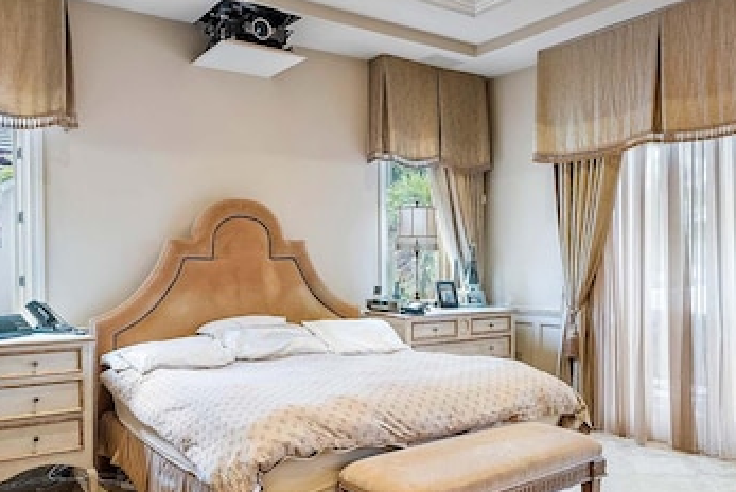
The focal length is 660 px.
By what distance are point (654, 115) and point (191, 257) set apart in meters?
3.05

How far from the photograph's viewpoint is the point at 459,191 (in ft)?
17.8

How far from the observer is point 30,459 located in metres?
3.17

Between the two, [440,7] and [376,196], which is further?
[376,196]

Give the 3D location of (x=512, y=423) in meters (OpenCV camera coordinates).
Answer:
(0.67, 0.82, 3.08)

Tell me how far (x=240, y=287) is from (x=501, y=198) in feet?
7.82

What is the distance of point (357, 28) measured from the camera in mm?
4351

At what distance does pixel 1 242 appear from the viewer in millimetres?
3766

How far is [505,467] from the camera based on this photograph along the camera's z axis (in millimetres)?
2450

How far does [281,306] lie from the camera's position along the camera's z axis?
445cm

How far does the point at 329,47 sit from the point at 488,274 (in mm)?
2284

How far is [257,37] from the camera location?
3946mm

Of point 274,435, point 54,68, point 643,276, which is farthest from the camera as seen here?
point 643,276

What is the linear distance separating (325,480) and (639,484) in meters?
2.02

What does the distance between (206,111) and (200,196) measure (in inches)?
21.9

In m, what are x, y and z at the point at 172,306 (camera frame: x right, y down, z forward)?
(-1.19, 0.37, 4.02)

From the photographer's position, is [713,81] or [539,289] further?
[539,289]

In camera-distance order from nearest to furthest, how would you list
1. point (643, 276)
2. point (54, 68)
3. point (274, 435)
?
point (274, 435) < point (54, 68) < point (643, 276)

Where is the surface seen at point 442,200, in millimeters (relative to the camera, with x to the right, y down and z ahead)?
(593, -363, 5366)

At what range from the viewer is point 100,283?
12.9ft

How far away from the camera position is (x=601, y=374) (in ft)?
15.7

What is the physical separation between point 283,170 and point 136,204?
1.06 metres

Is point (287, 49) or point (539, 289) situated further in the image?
point (539, 289)
